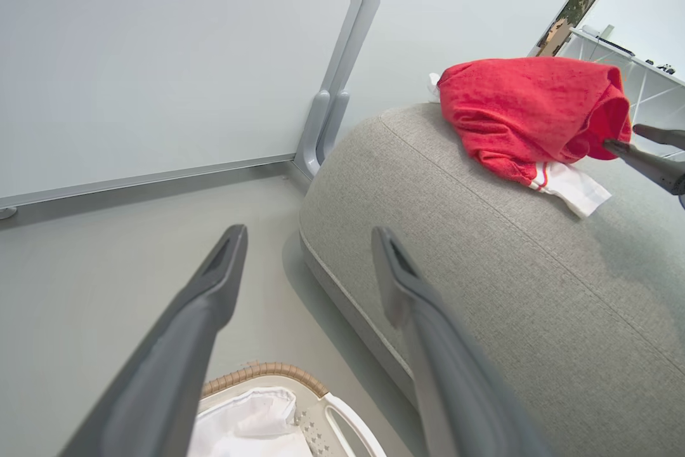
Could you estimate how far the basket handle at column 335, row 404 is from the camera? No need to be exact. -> Around 29cm
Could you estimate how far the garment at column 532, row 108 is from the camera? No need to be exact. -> Around 31cm
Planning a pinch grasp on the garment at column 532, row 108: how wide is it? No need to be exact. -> Around 18cm
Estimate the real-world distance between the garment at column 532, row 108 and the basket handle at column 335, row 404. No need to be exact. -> Around 35cm
